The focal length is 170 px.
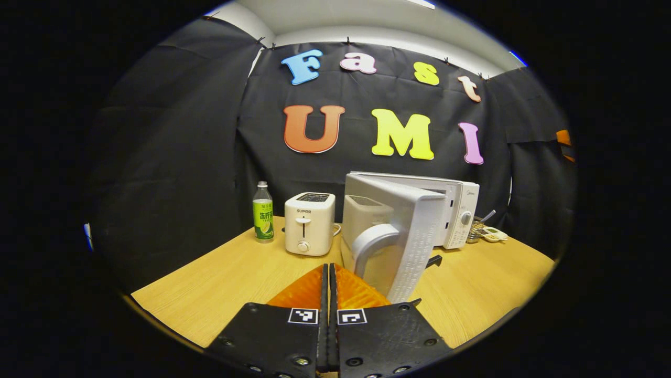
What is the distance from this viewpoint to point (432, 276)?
0.936ft

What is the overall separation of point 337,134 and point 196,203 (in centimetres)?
75.0

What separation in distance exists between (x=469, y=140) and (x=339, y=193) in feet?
2.732

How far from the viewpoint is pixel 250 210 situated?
0.797m

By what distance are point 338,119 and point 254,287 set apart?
81.7 cm

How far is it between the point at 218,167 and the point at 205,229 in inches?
13.02

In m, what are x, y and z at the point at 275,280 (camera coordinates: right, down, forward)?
(-0.118, 0.205, 0.286)

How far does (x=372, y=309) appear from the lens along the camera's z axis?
0.066 m

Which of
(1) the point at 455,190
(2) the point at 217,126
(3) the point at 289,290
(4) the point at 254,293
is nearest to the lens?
(3) the point at 289,290

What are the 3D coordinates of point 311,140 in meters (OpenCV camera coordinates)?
(-0.102, -0.281, 0.760)

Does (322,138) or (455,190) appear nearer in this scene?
(455,190)

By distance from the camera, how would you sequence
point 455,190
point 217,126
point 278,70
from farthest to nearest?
1. point 278,70
2. point 217,126
3. point 455,190

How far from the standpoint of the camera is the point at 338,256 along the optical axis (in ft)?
1.368

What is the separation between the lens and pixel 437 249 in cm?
42.2

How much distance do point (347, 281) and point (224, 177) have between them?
0.799 m

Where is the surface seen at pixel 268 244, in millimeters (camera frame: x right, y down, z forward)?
(-188, 172, 443)

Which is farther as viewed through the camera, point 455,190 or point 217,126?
point 217,126

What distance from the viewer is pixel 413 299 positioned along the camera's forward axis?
0.732ft

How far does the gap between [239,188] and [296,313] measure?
0.838 meters

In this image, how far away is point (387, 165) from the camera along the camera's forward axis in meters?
0.775

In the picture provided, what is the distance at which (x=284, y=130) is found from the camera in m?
0.750

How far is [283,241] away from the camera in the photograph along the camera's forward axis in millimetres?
479
